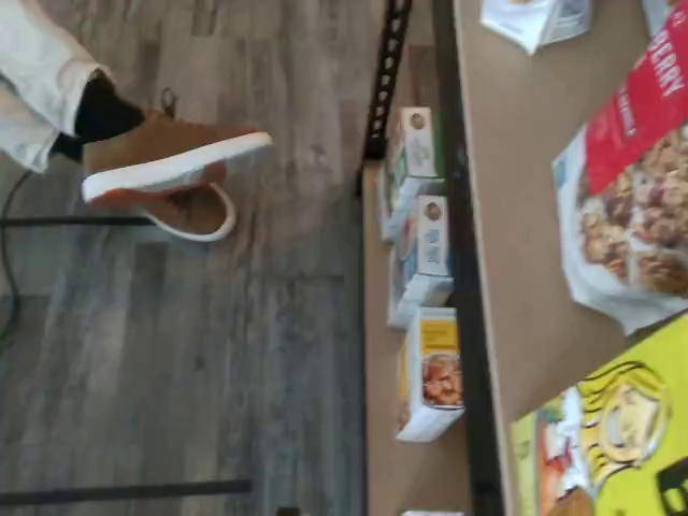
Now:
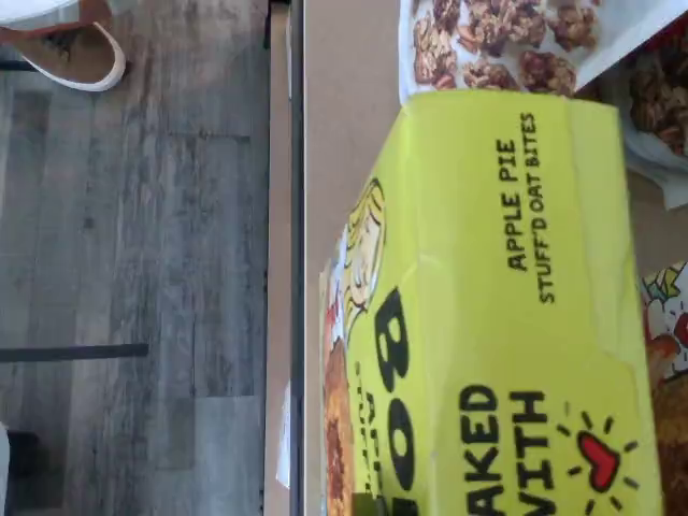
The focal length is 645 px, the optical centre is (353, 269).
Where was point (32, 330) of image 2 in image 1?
[145, 468]
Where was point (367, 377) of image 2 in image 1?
out of view
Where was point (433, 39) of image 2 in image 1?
[605, 230]
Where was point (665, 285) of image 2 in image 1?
out of view
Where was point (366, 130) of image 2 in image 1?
[537, 300]
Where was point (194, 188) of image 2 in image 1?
[294, 326]
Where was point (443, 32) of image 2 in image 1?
[616, 226]
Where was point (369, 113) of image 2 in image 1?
[538, 285]
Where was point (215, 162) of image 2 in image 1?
[313, 302]
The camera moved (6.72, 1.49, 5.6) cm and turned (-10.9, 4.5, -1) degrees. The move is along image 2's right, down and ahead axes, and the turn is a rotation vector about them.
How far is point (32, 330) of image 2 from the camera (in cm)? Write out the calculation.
Same point in image 1: (145, 468)
Lens distortion: small
Corrected for the turn = (145, 468) rotated by (10.9, -4.5, 1) degrees = (94, 339)
Shift in x = 94 - 32 = 62 px
Pixels from centre = 94 - 353 = -259 px
Depth = (focal length * move right - pixels from centre * move ahead) / shift = (645 * 6.72 - (-259) * 5.6) / 62 = (4334.4 - (-1450.4)) / 62 = 5784.8 / 62 = 93.3 cm
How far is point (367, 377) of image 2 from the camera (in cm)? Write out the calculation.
Same point in image 1: out of view, so can't triangulate
Depth ~ 15.7 cm
